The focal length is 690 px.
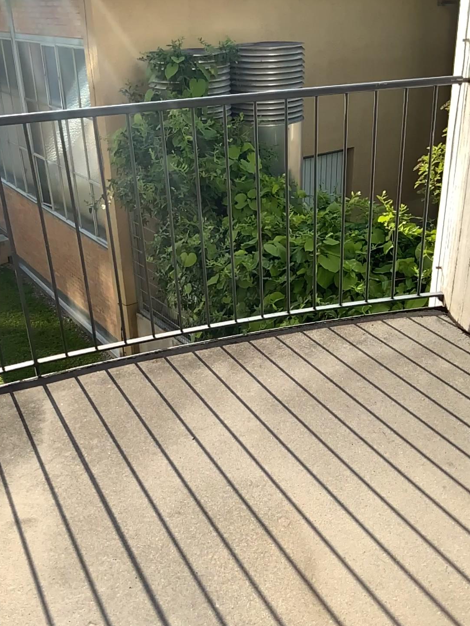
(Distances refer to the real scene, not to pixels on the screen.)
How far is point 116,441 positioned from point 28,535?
1.63 ft

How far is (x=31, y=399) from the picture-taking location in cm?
266

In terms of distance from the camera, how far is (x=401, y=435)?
7.86 ft

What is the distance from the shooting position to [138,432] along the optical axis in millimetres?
2464

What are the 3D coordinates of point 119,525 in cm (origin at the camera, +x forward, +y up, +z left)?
(202, -63, 34)

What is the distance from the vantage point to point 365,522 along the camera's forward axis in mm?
2014

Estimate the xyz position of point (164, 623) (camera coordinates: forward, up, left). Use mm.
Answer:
(1692, -771, 175)

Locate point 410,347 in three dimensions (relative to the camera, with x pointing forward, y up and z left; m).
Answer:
(2.95, -0.15, -0.75)

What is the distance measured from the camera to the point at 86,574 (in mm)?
1844

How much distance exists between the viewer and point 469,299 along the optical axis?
303cm

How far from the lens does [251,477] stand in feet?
7.26

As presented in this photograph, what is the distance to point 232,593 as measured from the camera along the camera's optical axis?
1777 mm

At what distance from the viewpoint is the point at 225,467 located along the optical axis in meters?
2.26

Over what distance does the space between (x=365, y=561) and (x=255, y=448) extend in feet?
1.96
